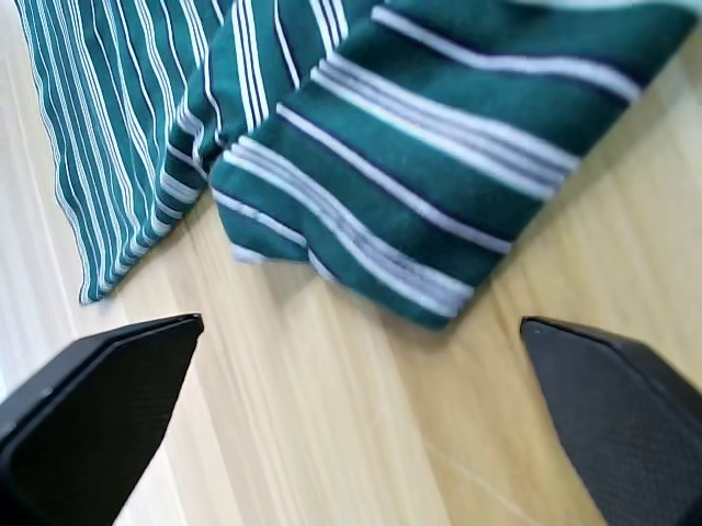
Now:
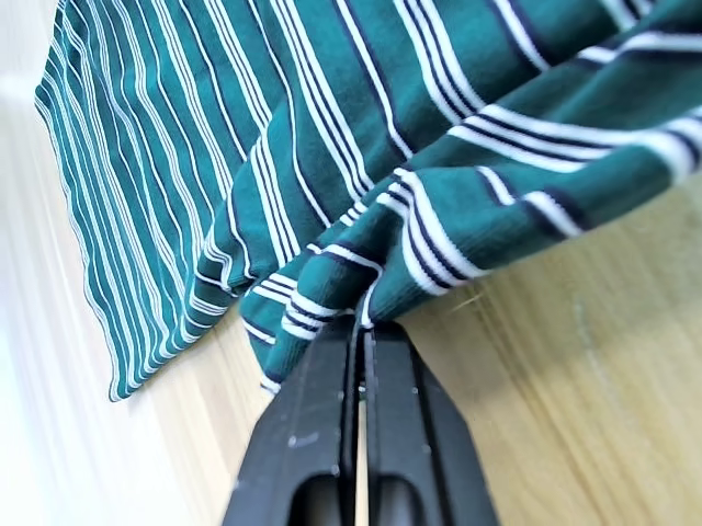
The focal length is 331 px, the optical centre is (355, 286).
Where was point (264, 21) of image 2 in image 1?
out of view
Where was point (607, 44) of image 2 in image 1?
out of view
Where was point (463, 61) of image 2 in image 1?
out of view
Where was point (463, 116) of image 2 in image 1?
out of view
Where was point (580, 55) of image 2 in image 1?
out of view
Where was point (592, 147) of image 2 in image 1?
out of view
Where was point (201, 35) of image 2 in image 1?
out of view
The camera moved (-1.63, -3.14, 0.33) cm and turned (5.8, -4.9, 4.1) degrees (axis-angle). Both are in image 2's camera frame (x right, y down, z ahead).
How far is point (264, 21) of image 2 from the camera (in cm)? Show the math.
In image 1: out of view, so can't triangulate
Depth ≈ 12.9 cm
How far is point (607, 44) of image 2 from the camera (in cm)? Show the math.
In image 1: out of view, so can't triangulate
Depth ≈ 7.3 cm
